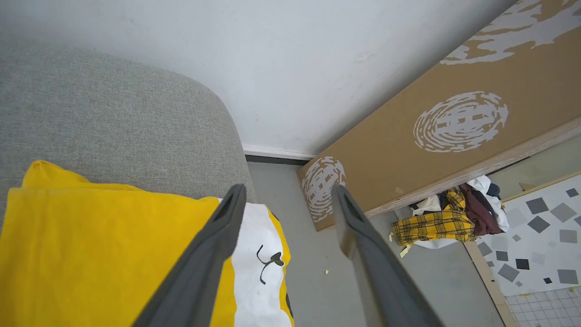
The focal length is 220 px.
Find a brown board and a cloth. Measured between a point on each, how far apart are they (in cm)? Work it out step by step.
Brown board: pixel (493, 102), depth ≈ 42.3 cm
Cloth: pixel (446, 224), depth ≈ 81.8 cm
Offset in the image plane ≈ 39.4 cm
Depth offset = 81.8 − 42.3 = 39.5 cm
Total distance = √(offset in the image plane² + depth offset²) = √(39.4² + 39.5²) = 55.8 cm
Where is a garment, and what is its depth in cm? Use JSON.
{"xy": [495, 202], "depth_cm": 83.7}
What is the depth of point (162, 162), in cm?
23.0
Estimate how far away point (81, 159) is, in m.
0.187
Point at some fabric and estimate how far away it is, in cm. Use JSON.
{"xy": [107, 116], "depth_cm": 22.3}
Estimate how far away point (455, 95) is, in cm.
47.6
